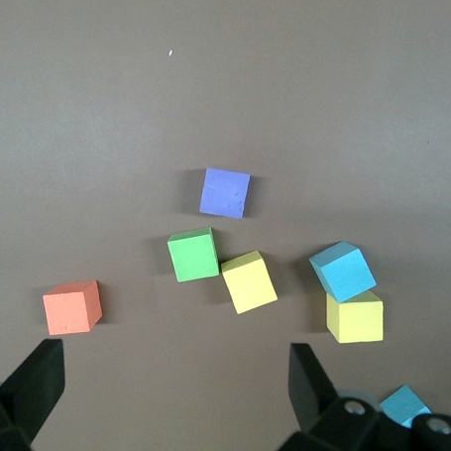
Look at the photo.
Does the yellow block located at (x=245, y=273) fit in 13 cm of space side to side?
Yes.
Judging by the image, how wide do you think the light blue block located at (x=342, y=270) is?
Approx. 6.5 cm.
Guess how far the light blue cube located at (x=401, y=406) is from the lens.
Approx. 58.0 cm.
